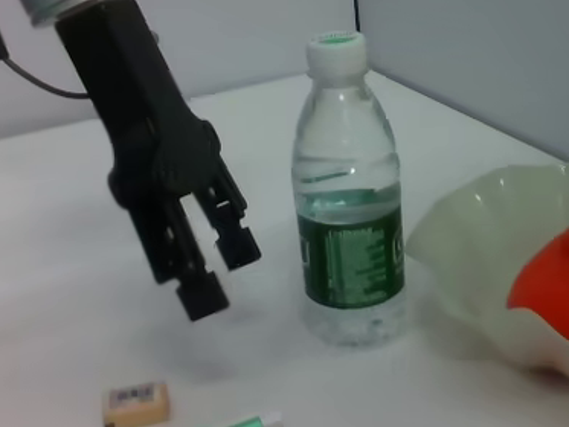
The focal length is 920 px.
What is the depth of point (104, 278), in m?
0.621
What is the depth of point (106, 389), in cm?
50.7
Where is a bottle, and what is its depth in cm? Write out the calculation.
Position in the image: (347, 162)
Edges: (339, 32), (355, 346)
Size in the image = sqrt((355 - 339)^2 + (346 - 32)^2) = 314 px
Physical size: about 17.8 cm
Depth = focal length * physical size / size in the image = 920 * 17.8 / 314 = 52.2 cm
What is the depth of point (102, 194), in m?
0.751
